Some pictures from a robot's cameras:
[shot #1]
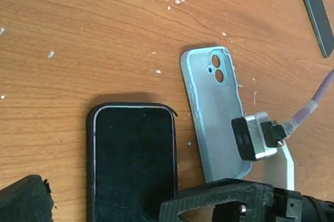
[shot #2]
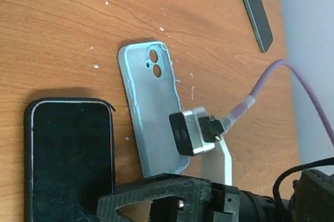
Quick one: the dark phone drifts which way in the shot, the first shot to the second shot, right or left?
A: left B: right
A
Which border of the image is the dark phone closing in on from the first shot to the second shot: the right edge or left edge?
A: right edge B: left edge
B
